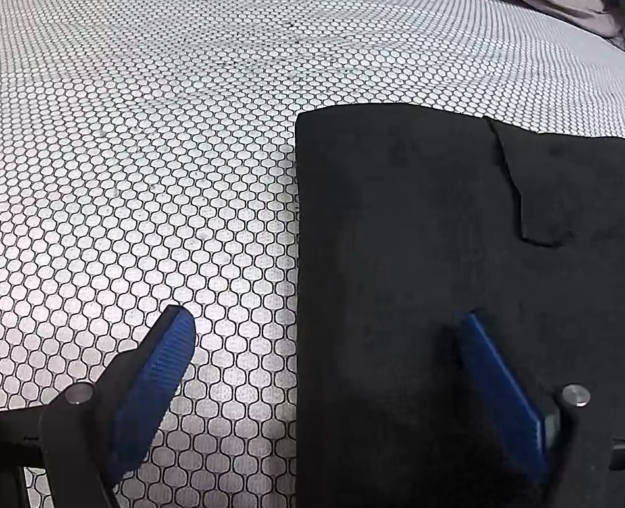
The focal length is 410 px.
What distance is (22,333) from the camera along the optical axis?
5.61 inches

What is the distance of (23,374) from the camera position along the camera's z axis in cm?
13.2

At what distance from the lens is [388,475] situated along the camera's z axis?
0.124m

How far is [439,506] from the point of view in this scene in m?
0.117

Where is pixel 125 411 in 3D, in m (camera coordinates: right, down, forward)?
(-0.040, 0.034, 0.077)

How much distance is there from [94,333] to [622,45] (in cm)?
103.2

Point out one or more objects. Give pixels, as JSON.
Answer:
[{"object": "honeycomb-patterned bed", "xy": [108, 156]}, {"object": "black pants", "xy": [437, 250]}]

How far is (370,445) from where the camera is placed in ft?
0.433

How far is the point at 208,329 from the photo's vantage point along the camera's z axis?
162 millimetres

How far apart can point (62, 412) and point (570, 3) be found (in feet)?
3.013

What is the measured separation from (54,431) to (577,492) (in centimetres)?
9.6

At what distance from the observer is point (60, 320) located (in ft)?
0.497

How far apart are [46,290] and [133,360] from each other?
102 millimetres

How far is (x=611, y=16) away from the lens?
1.986 feet

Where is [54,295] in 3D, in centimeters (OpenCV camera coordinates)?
(-11.6, 2.2, 15.8)
